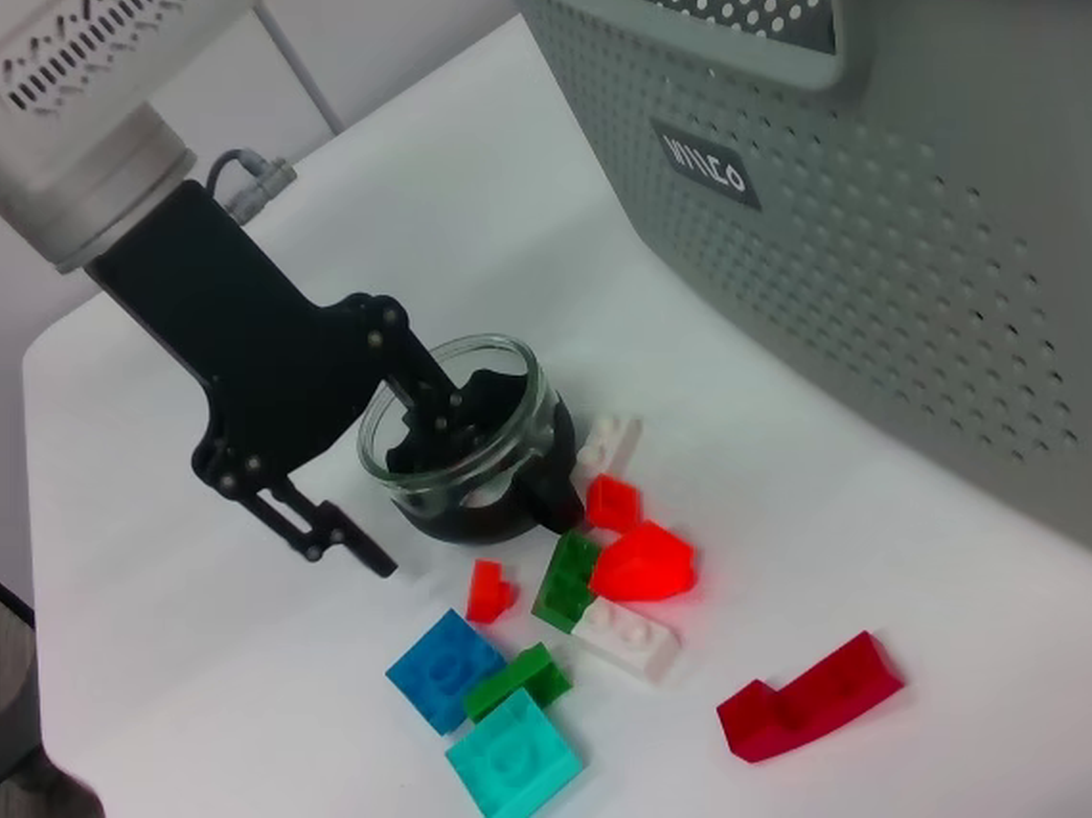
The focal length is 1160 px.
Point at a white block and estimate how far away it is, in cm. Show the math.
Location: (617, 635)
Edge pixels: (583, 617), (673, 662)
Apparent size = sqrt((673 - 583)^2 + (662 - 617)^2) = 101 px
Real size ≈ 3.3 cm
Depth = focal length * real size / apparent size = 1160 * 3.3 / 101 = 37.9 cm
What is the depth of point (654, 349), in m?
0.47
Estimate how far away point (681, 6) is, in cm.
52.4
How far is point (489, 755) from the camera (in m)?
0.35
